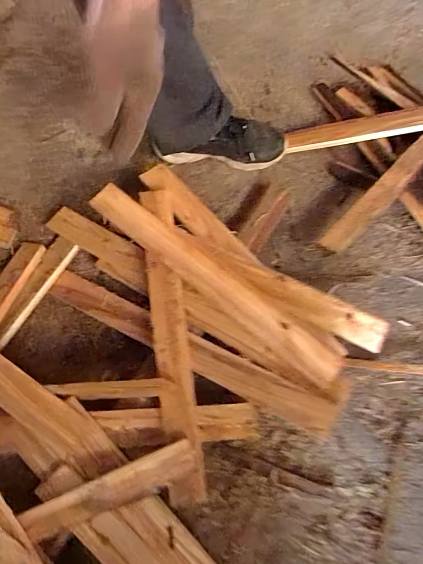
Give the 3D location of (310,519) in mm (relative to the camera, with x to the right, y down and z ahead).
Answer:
(155, 372, 586)

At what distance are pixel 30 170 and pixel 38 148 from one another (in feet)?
0.20

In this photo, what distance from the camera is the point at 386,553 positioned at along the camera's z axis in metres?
0.57

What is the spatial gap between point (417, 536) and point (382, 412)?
182mm

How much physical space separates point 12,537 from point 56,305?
14.44 inches

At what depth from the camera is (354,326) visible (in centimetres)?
56.8

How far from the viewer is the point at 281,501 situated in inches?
23.31

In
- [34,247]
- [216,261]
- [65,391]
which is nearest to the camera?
[65,391]

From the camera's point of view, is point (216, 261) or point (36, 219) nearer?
point (216, 261)

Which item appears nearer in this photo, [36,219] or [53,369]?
[53,369]

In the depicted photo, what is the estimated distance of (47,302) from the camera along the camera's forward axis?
0.70 m

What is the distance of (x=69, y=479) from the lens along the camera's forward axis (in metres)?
0.54

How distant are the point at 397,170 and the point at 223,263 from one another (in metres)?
0.39

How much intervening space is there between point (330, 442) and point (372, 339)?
0.619 ft

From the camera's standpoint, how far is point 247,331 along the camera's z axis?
0.59m

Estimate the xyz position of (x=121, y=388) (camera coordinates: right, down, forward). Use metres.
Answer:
(-0.136, 0.161, 0.563)

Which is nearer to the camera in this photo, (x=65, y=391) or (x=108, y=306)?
(x=65, y=391)

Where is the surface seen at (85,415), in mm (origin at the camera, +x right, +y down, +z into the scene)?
(-188, 199, 556)

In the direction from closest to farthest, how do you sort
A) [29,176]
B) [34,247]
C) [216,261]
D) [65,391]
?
[65,391] → [216,261] → [34,247] → [29,176]

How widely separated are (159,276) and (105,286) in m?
0.13

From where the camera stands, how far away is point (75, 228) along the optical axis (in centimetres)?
70.3

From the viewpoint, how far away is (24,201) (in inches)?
30.84

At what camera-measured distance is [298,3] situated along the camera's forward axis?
104.1 centimetres
